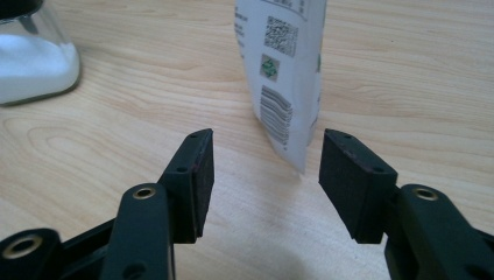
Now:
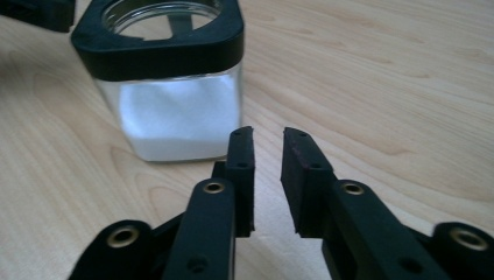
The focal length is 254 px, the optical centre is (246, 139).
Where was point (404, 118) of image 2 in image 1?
[204, 49]
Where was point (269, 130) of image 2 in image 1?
[104, 73]
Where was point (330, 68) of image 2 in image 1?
[160, 30]
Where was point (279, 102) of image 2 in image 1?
[115, 56]
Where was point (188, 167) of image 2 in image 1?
[36, 104]
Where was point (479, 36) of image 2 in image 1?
out of view
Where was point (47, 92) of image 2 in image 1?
out of view
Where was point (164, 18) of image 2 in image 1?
out of view
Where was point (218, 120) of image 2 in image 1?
[48, 63]
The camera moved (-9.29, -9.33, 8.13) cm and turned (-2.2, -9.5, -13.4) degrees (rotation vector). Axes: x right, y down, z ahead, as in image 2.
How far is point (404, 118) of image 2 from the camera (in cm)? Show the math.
In image 1: (204, 49)
Lens distortion: small
Without the rotation = (204, 49) rotated by (2.2, 9.5, 13.4) degrees = (269, 36)
Shift in x = 269 - 404 = -135 px
Pixels from centre = 269 - 246 = 23 px
Depth = (focal length * move right - pixels from centre * move ahead) / shift = (254 * (-9.29) - 23 * 8.13) / (-135) = (-2359.66 - 186.99) / (-135) = -2546.65 / (-135) = 18.9 cm
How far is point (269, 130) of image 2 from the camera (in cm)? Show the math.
In image 1: (104, 73)
Lens distortion: small
Without the rotation = (104, 73) rotated by (2.2, 9.5, 13.4) degrees = (172, 43)
Shift in x = 172 - 269 = -97 px
Pixels from centre = 172 - 246 = -74 px
Depth = (focal length * move right - pixels from centre * move ahead) / shift = (254 * (-9.29) - (-74) * 8.13) / (-97) = (-2359.66 - (-601.62)) / (-97) = -1758.04 / (-97) = 18.1 cm
